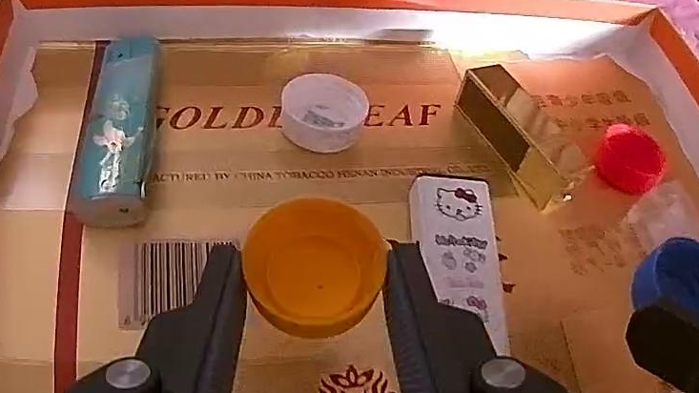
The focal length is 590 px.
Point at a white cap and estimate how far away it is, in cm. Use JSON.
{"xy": [320, 112], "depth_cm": 20.2}
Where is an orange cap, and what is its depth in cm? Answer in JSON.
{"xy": [315, 263], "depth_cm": 12.1}
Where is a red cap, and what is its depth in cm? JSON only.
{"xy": [627, 157], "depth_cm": 20.8}
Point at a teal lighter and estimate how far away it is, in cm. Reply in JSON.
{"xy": [113, 145], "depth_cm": 17.5}
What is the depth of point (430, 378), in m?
0.08
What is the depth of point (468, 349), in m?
0.09
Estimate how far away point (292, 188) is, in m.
0.19
